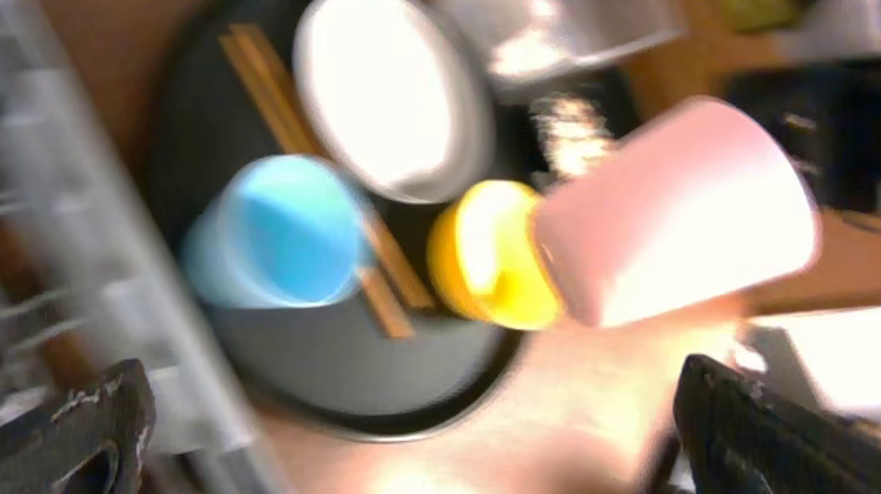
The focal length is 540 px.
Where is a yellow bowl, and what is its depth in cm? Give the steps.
Pixel: (488, 275)
Endpoints: (475, 187), (502, 325)
Apparent size = √((502 - 475)² + (325 - 187)²) = 141 px
Actual size ≈ 10.9 cm
Distance = focal length · actual size / apparent size = 540 · 10.9 / 141 = 41.7 cm
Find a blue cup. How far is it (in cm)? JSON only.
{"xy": [273, 253], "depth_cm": 30.1}
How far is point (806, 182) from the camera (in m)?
0.25
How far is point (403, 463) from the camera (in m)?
0.37
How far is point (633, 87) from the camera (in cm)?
76.2
